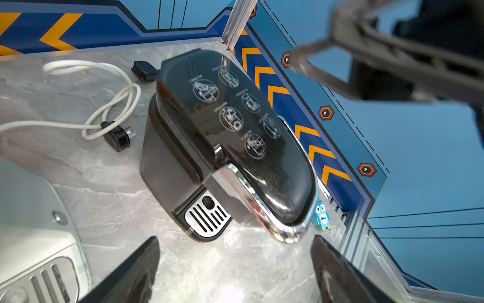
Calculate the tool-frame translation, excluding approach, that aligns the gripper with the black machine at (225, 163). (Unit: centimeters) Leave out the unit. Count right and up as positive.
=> (-0.9, 1.2)
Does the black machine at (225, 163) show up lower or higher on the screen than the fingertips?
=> higher
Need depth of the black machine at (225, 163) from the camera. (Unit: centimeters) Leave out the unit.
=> 14.4
